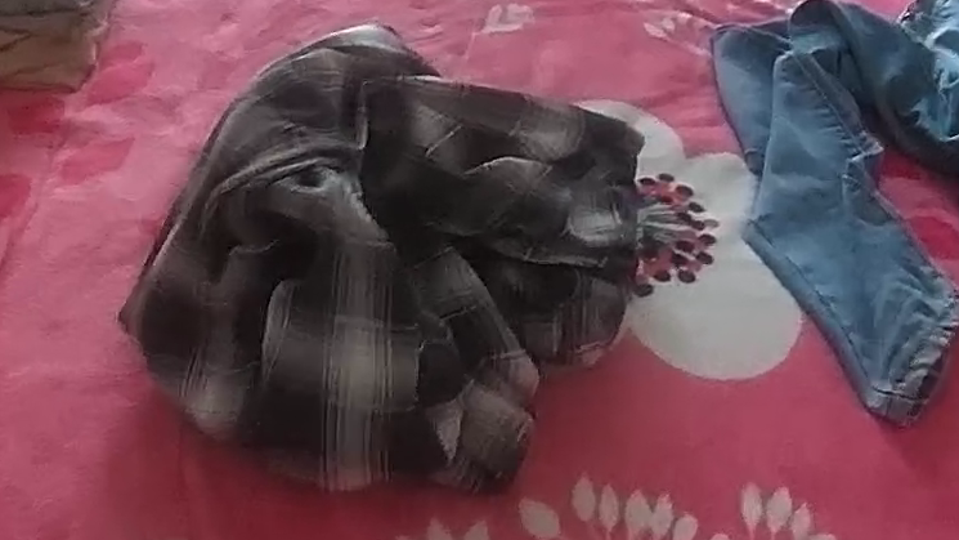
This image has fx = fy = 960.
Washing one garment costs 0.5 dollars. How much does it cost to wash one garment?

0.5 dollars

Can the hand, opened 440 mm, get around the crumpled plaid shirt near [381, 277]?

Yep

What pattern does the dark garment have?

It has a plaid pattern in dark and light tones.

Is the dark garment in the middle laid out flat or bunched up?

The dark garment is bunched up in a crumpled heap.

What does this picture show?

A crumpled dark plaid garment lies on a pink floral bedspread, with blue denim-like clothing to the right.

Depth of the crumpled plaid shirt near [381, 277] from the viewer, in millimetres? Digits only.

370

